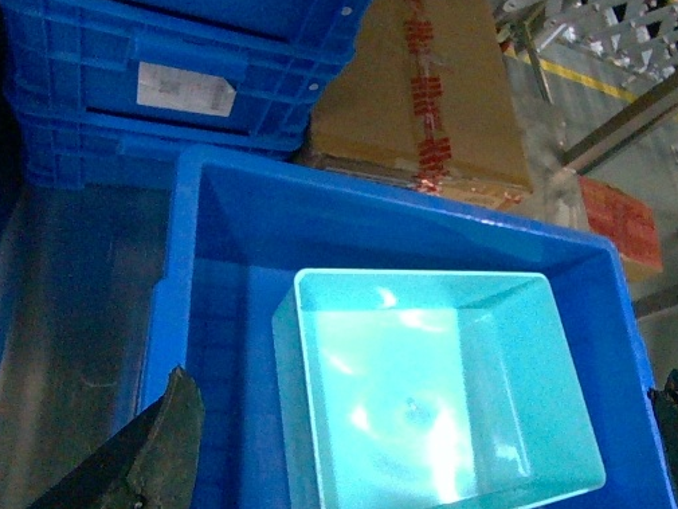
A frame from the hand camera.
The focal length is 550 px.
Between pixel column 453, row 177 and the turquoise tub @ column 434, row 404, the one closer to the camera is the turquoise tub @ column 434, row 404.
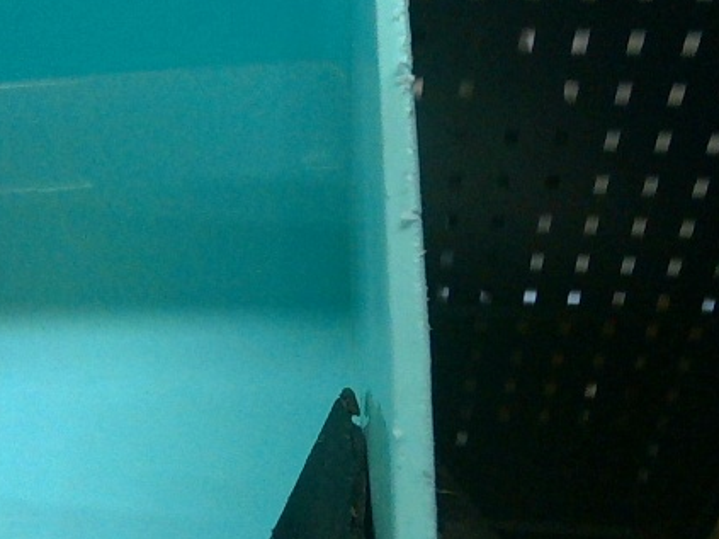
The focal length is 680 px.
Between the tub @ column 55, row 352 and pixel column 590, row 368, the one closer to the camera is the tub @ column 55, row 352.
